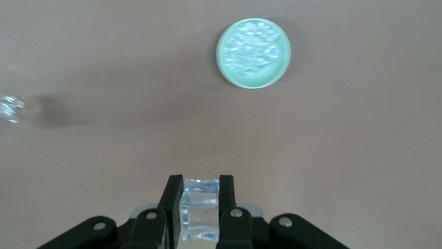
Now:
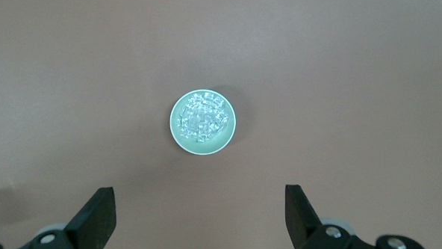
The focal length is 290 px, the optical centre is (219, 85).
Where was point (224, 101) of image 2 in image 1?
[278, 34]
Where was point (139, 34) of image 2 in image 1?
out of view
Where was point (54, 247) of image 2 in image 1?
on the gripper
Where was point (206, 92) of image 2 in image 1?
[261, 22]
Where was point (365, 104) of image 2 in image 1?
[429, 59]
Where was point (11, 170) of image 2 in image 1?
[50, 77]
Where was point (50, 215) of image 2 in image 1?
[86, 126]
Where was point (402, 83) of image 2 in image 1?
out of view
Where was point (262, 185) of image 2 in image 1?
[301, 127]
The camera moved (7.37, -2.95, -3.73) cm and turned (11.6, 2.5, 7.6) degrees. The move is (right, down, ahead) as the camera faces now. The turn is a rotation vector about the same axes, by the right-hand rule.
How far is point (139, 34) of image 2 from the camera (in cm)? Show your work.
Same point in image 1: out of view, so can't triangulate
Depth ≈ 63.3 cm
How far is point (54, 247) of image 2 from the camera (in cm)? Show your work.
Same point in image 1: it moves with the camera, so can't triangulate
Depth ≈ 9.8 cm
